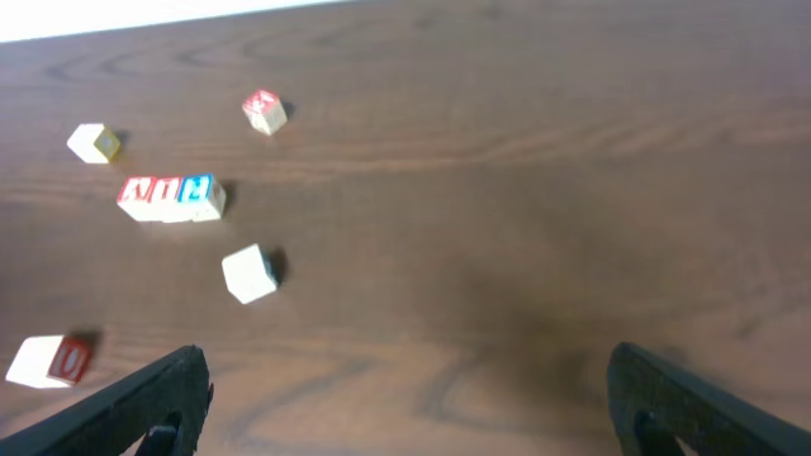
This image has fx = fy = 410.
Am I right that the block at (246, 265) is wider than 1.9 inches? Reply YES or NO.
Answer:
NO
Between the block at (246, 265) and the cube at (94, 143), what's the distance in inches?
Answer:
10.3
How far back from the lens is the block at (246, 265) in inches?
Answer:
12.8
